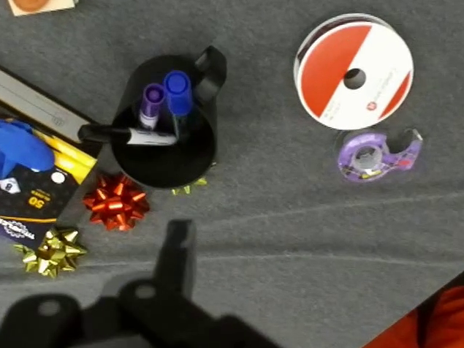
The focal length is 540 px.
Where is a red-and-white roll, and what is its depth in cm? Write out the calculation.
Pixel: (354, 73)
Edges: (310, 114), (394, 30)
Span in pixels = sqrt((394 - 310)^2 + (114 - 30)^2) = 119 px
True span: about 9.8 cm
Depth = focal length * true span / span in pixels = 540 * 9.8 / 119 = 44.5 cm
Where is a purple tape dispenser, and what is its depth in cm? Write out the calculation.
Pixel: (368, 157)
Edges: (338, 155), (418, 155)
Span in pixels = 418 - 338 = 80 px
True span: about 7.8 cm
Depth = focal length * true span / span in pixels = 540 * 7.8 / 80 = 52.6 cm
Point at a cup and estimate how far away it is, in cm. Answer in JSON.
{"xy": [164, 164], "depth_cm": 44.7}
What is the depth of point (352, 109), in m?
0.480
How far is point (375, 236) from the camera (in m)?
0.596
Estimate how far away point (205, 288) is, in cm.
63.8
